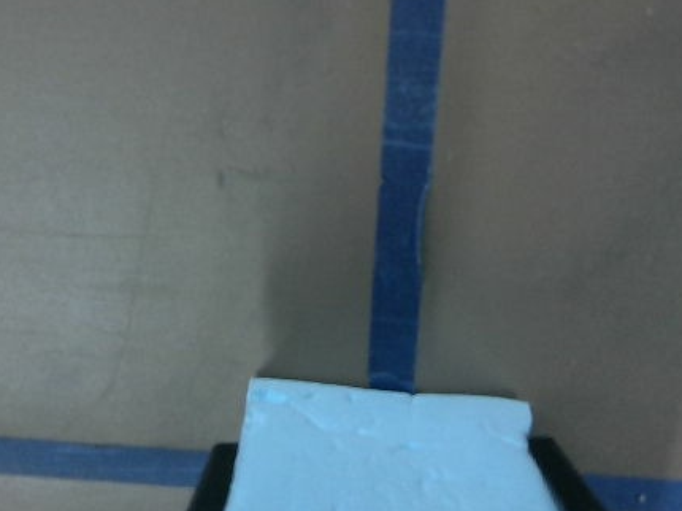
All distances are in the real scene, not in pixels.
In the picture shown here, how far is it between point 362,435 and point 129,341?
54mm

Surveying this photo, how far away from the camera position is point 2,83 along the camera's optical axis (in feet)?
0.462

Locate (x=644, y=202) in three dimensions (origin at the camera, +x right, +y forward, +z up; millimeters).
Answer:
(59, 145, 10)

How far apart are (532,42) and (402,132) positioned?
1.14 inches

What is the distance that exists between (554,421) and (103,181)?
107mm

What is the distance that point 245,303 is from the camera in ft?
0.509

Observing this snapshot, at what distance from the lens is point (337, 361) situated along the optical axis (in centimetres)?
15.9

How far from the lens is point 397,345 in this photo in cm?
15.7

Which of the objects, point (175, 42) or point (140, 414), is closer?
point (175, 42)

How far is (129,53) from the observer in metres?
0.138

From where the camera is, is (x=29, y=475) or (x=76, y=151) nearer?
(x=76, y=151)

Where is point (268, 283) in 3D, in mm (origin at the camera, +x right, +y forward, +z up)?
(-15, 153, -6)

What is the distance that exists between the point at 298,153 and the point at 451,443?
2.53 inches

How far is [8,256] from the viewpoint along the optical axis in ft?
0.502

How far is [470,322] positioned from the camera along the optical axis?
0.155 metres

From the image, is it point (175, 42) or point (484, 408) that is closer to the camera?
point (175, 42)

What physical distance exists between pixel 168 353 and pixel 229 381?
0.57 inches

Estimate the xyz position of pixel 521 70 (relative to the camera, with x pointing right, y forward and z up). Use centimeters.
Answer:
(3.4, 13.7, 3.5)

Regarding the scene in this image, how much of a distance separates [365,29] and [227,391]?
0.269ft

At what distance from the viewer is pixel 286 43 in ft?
0.448

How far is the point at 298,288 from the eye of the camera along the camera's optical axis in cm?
15.3
